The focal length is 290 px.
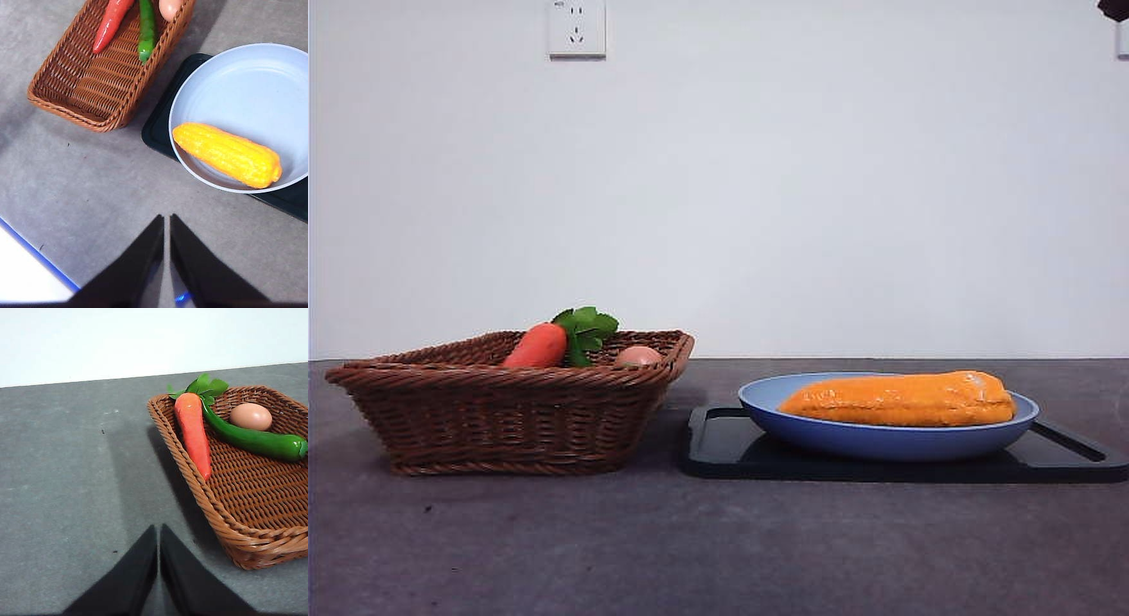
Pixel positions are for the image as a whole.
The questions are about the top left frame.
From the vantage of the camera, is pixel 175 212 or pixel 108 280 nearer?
pixel 108 280

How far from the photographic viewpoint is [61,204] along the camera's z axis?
0.427 m

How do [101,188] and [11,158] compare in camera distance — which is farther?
[11,158]

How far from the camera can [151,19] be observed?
455mm

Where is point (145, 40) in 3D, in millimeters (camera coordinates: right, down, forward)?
(-13, -168, 429)

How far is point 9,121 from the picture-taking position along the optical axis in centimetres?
54.2

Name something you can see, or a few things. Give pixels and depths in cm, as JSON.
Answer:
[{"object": "orange-yellow corn", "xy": [228, 154], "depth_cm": 30.7}, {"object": "light-blue plate", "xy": [263, 84], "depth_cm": 36.9}, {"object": "brown wicker basket", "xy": [84, 90], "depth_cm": 48.6}]

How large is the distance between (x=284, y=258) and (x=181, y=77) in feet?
0.903

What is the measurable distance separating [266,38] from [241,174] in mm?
223

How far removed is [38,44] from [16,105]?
14.2 centimetres

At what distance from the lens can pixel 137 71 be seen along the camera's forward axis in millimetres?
454

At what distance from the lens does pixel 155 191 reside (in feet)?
1.244

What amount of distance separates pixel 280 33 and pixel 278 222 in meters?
0.261

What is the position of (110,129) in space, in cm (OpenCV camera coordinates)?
(-5.7, -3.1, 37.5)

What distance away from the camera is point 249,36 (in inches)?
16.37

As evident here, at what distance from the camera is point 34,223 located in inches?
17.01

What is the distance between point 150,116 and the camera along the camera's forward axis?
1.405ft

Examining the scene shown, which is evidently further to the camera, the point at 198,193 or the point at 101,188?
the point at 101,188
